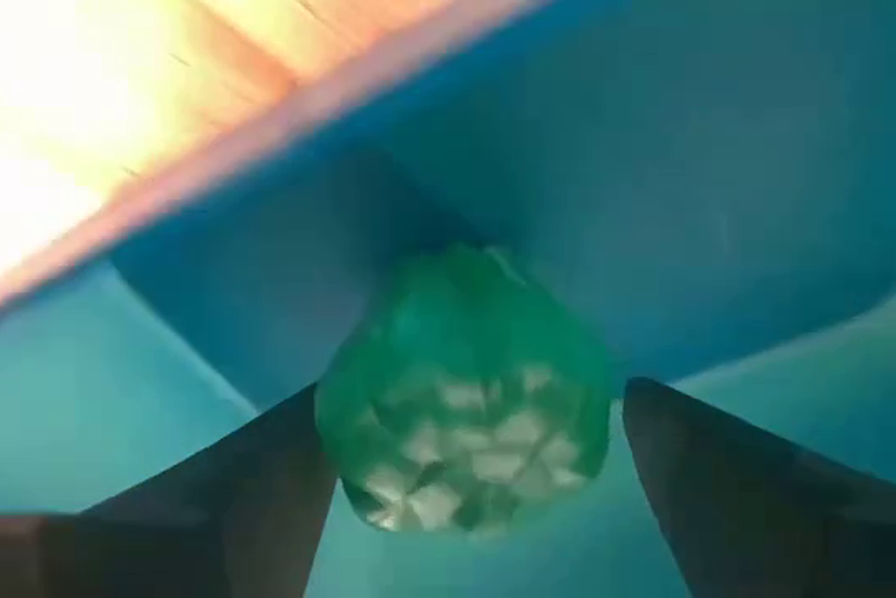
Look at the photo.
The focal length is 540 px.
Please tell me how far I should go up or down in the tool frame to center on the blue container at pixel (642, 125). 5.1 cm up
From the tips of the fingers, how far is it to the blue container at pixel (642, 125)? 5.9 cm
